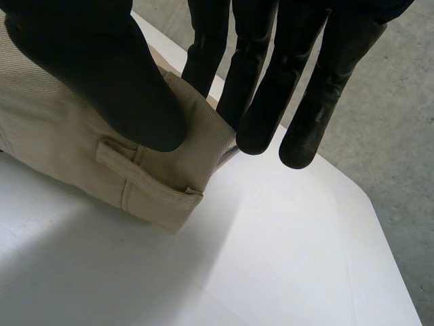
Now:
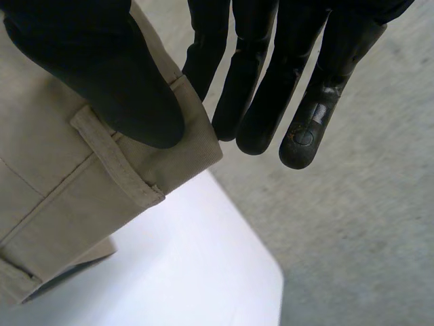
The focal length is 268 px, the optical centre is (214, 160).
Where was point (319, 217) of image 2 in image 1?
[399, 111]
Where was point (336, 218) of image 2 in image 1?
[423, 105]
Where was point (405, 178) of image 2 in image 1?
out of view
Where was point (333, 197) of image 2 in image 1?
[415, 79]
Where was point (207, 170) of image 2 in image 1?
hidden
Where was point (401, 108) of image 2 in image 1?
out of view
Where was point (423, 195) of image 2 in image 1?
out of view
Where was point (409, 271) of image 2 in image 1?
out of view
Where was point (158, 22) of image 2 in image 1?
out of view
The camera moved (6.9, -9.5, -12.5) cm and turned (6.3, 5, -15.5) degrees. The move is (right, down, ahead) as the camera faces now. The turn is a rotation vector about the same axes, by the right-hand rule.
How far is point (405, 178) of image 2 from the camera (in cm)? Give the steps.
Same point in image 1: out of view, so can't triangulate
Estimated depth ≈ 66.3 cm
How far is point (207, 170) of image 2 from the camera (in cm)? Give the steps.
Same point in image 1: hidden, so can't triangulate
Estimated depth ≈ 81.1 cm
